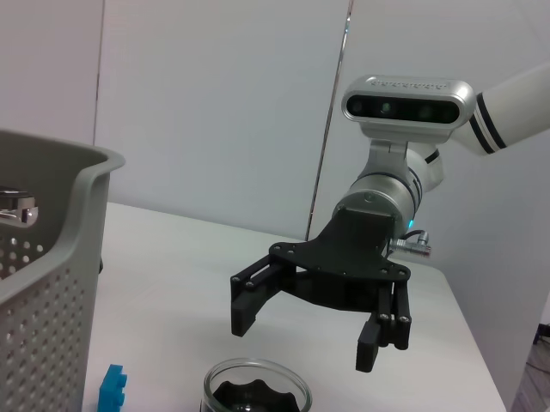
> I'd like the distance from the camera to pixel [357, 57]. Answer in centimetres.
78 cm.
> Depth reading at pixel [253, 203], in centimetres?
87 cm.
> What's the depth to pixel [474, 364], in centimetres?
55 cm.
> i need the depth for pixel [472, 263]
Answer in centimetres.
83 cm.
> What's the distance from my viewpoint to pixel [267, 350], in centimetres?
51 cm.
